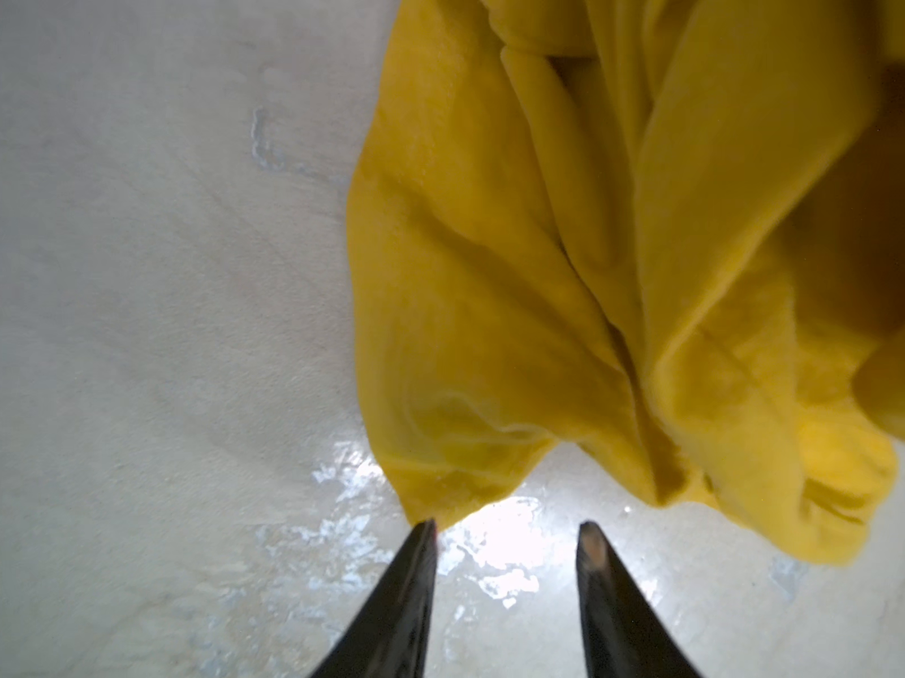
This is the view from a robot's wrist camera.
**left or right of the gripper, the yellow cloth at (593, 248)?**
Right!

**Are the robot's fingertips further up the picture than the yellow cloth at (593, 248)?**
No.

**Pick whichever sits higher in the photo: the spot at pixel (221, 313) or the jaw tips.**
The spot at pixel (221, 313) is higher in the photo.

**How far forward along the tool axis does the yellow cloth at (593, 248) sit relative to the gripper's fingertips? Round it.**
About 4 cm along the axis.

